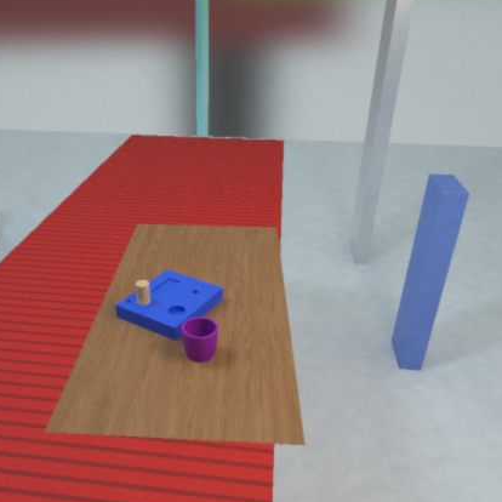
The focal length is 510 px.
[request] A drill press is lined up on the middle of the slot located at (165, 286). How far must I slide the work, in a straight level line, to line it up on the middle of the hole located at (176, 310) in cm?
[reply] 8
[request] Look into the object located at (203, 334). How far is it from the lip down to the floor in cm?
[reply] 4
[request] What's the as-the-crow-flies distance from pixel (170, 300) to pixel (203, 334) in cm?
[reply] 10
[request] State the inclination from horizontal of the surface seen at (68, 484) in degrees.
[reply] 0
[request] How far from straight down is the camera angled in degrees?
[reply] 63
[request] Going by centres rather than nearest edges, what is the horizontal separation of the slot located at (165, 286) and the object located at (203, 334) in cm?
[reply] 16
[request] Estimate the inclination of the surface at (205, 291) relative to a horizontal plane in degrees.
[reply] 1
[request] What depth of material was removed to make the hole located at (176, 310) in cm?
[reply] 1
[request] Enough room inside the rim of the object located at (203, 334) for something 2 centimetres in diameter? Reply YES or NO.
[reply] YES
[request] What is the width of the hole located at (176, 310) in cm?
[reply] 3
